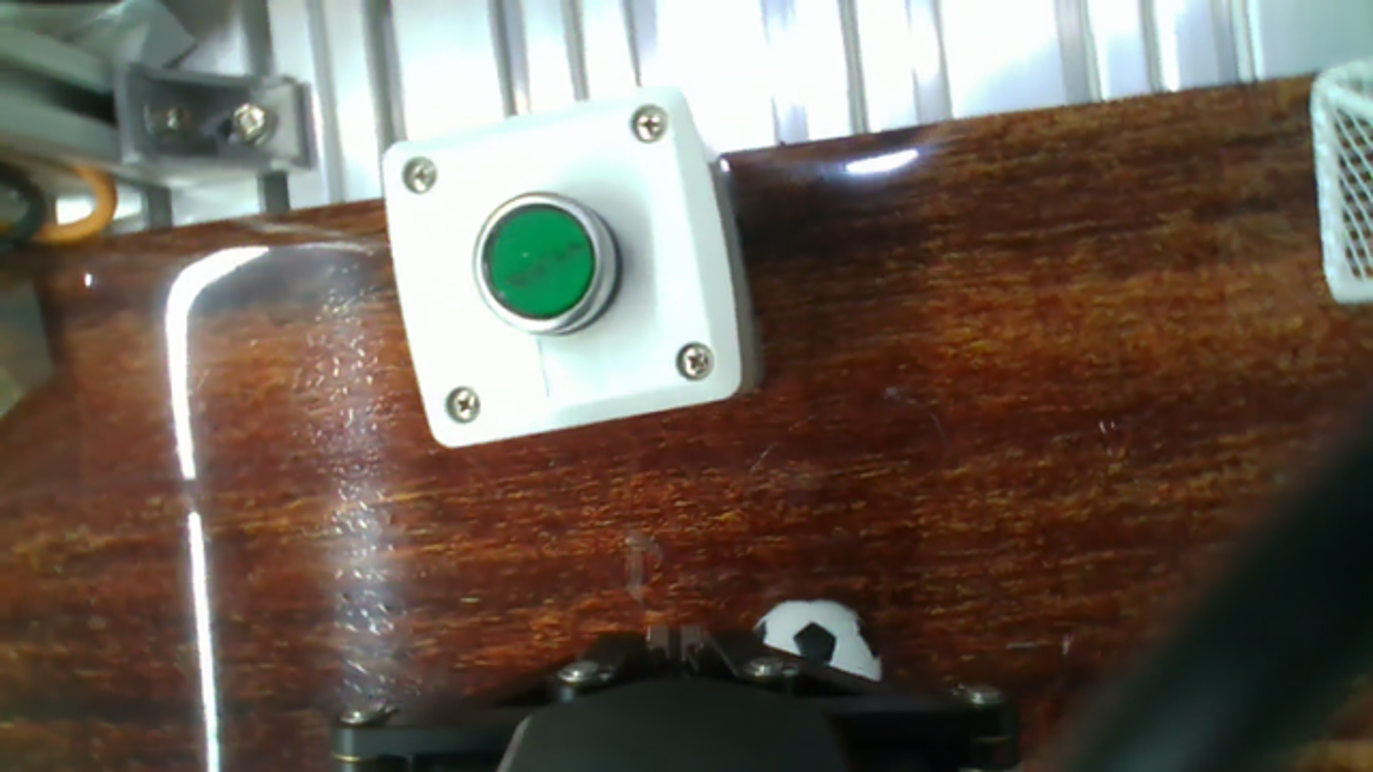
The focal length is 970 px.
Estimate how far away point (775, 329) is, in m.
0.278
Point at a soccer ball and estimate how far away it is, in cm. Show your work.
Position in the image: (807, 629)
Edges: (769, 613), (871, 647)
Apparent size = √((871 − 769)² + (647 − 613)²) = 108 px
Actual size ≈ 2.7 cm
Depth = focal length × actual size ÷ apparent size = 970 × 2.7 ÷ 108 = 24.2 cm
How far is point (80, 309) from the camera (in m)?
0.309
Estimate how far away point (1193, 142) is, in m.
0.262
